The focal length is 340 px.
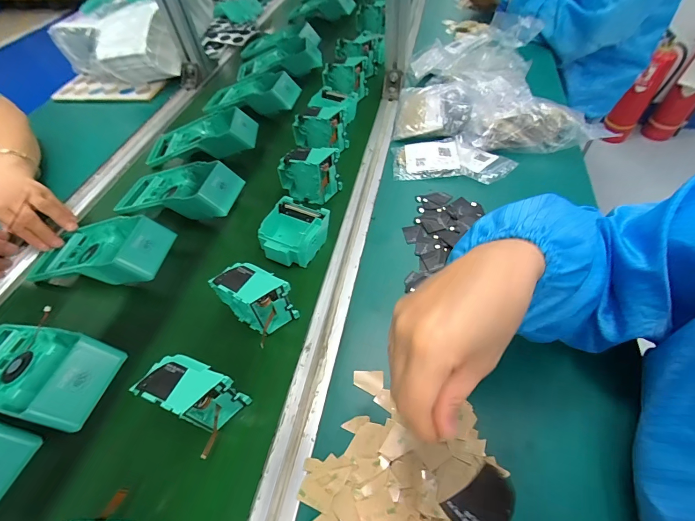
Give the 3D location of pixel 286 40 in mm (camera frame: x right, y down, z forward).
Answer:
(-139, -500, 772)

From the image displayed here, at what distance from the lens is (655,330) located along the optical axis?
0.881ft

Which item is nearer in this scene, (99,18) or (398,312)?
(398,312)

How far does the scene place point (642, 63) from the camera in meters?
0.874

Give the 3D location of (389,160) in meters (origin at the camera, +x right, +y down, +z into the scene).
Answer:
(0.068, -0.161, 0.544)

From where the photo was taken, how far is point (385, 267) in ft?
1.401

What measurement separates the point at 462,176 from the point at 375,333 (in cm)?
28.7

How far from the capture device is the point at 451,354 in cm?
18.0

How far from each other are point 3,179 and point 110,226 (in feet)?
0.641

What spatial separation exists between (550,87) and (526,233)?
0.852 meters

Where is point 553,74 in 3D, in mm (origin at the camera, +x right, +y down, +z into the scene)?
(500, -452, 822)

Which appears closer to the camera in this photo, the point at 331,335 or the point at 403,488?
the point at 403,488

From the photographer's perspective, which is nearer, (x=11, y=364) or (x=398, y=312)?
(x=398, y=312)

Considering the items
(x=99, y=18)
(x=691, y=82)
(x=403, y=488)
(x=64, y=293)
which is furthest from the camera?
(x=691, y=82)

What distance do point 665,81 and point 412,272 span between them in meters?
1.876

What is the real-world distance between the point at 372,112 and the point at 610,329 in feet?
1.971

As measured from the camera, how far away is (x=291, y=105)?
2.092 ft

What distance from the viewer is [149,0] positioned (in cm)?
72.1

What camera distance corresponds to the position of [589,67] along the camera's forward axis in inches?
32.72

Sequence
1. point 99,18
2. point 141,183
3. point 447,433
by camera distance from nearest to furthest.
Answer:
point 447,433 → point 141,183 → point 99,18

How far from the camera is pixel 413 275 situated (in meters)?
0.411

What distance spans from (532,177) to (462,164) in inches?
4.86

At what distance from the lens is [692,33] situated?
1411mm
